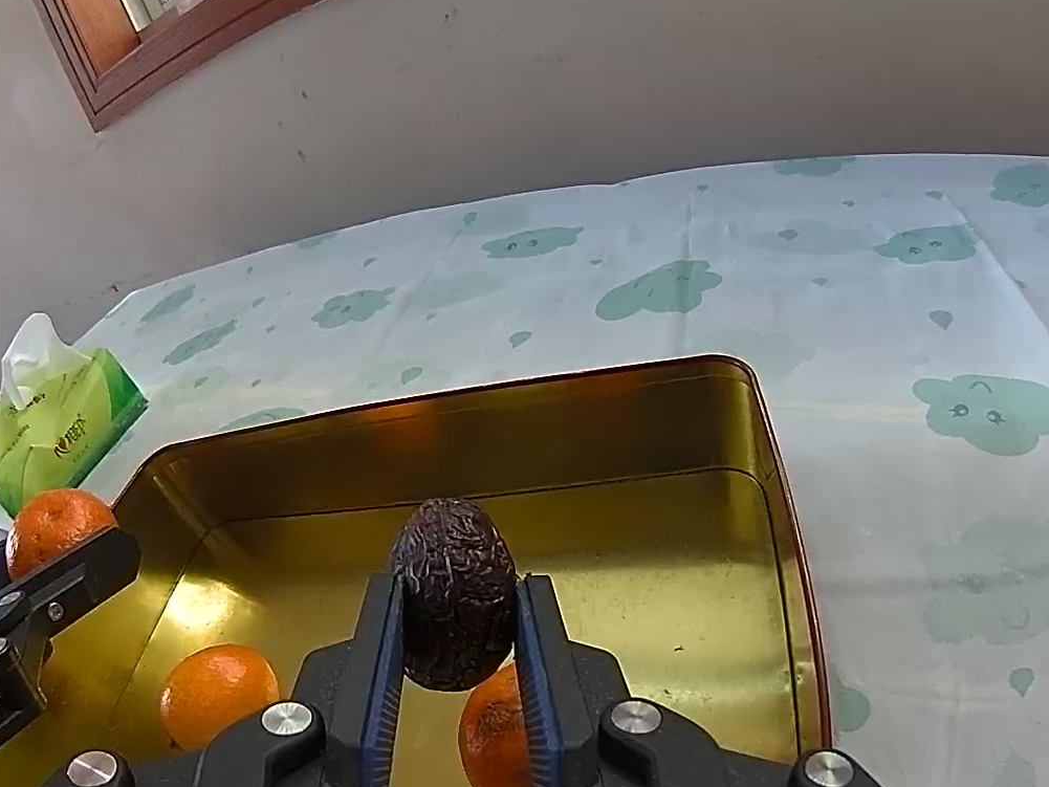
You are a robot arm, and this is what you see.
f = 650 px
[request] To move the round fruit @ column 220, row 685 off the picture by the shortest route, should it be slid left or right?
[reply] left
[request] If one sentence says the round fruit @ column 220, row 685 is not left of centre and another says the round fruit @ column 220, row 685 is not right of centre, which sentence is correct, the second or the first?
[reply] the second
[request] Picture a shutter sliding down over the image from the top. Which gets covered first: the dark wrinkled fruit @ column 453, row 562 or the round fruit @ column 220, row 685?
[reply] the dark wrinkled fruit
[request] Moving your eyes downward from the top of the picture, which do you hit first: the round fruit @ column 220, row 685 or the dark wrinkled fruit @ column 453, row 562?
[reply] the dark wrinkled fruit
